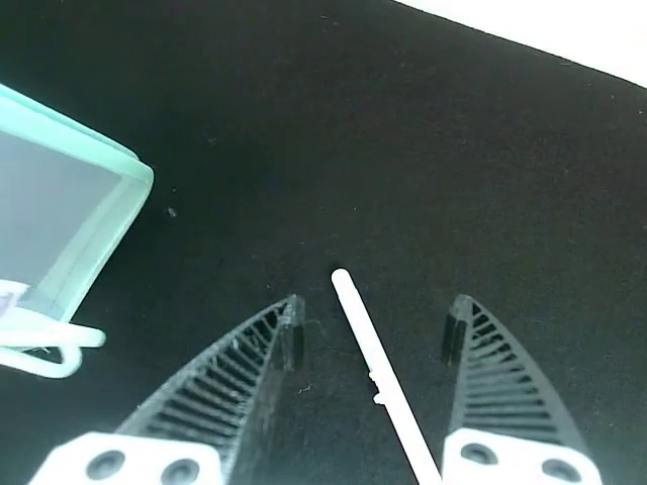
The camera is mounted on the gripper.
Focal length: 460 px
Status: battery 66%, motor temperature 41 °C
- Checking: how far is point (295, 72) from my camera right now?
- Approx. 33.5 cm.
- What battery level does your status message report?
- 66%
- what depth is point (29, 88) at
- Approx. 34.1 cm.
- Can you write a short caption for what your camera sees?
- Two ribbed gripper fingers reach over a dark surface on either side of a slim white stick.
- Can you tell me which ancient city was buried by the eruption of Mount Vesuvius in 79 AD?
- Pompeii was buried by that eruption, along with nearby towns such as Herculaneum.
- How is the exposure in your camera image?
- The brightest areas are overexposed, with white parts losing detail against the dark surface.
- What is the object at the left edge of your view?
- A translucent, pale green container
